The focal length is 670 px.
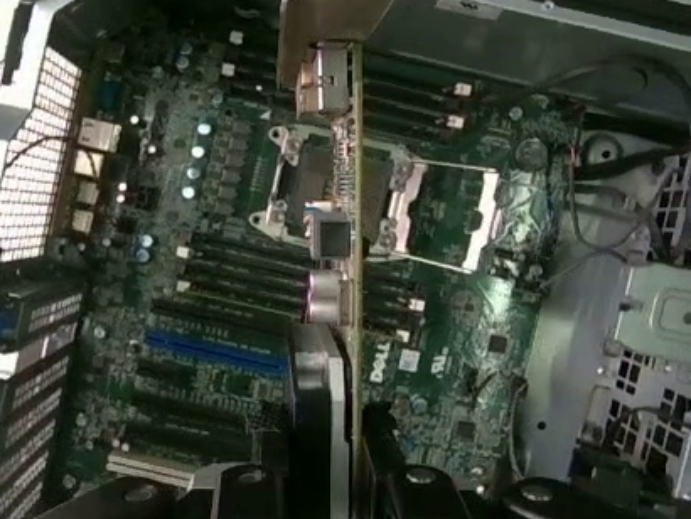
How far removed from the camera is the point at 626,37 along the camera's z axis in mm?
288

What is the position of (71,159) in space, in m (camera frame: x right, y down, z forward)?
(-0.163, -0.060, 0.380)

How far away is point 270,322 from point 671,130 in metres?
0.290

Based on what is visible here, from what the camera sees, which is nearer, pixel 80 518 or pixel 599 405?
pixel 80 518

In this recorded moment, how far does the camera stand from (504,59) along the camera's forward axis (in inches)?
14.79

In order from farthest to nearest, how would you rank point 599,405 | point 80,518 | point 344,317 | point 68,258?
point 599,405 > point 68,258 > point 344,317 > point 80,518

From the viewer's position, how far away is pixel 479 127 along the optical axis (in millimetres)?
428

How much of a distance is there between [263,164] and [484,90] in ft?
0.483

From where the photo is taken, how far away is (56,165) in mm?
363

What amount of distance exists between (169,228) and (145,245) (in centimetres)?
1.9

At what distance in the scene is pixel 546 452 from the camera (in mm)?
462

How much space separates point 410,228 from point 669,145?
187 millimetres

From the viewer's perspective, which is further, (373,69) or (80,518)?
(373,69)

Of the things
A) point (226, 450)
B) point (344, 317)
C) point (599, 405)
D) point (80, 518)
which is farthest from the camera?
point (599, 405)

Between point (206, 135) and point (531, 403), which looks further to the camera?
point (531, 403)

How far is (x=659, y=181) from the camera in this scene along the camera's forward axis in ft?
1.490

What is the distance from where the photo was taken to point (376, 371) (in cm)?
43.5

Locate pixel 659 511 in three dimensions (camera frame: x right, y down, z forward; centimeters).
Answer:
(16.9, 13.6, 37.8)

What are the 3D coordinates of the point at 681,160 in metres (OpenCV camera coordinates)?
(0.212, -0.063, 0.435)

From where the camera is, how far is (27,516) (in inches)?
15.49

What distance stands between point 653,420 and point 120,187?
0.351 metres

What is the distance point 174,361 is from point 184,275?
58 millimetres

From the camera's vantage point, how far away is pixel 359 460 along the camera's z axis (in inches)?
5.39
